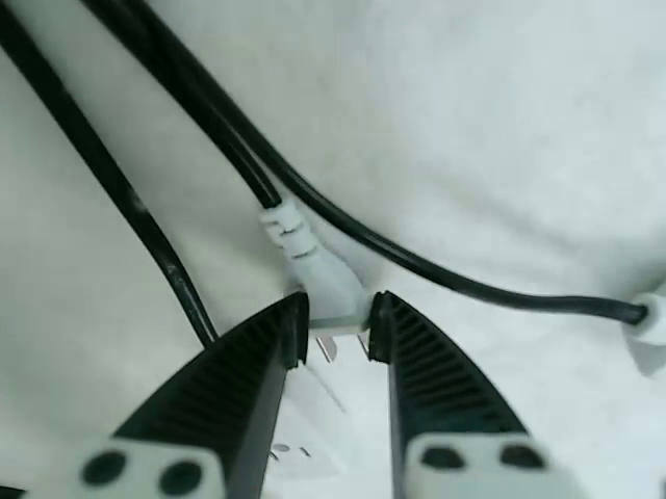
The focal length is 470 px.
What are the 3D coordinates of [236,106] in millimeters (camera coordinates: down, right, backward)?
(-28, -21, -91)

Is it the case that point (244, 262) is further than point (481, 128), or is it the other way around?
point (244, 262)

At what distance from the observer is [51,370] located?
0.167 meters

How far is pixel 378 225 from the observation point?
0.108 meters

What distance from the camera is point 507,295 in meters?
0.112

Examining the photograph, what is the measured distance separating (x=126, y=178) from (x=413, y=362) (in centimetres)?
7.5

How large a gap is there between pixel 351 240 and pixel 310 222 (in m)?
0.011

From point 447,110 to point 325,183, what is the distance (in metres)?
0.029

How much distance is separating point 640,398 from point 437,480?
0.108 m

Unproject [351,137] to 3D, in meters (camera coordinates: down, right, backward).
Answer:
(-0.022, 0.002, -0.094)

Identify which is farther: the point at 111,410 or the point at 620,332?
the point at 111,410

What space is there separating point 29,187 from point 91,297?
38 mm

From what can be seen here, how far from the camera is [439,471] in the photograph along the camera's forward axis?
0.072m

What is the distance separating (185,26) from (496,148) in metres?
0.062

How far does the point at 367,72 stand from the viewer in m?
0.085

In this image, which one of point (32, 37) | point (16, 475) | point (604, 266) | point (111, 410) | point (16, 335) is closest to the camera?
point (32, 37)

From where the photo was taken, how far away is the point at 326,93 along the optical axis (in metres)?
0.088

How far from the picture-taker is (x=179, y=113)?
0.307 ft

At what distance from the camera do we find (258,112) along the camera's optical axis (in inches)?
3.62

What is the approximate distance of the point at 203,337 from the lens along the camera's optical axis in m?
0.139

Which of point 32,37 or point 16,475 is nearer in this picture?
point 32,37

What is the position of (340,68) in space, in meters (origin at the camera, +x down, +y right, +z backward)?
(-0.033, 0.000, -0.085)

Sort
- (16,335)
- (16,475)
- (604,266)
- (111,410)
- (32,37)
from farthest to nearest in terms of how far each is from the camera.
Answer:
1. (16,475)
2. (111,410)
3. (16,335)
4. (604,266)
5. (32,37)
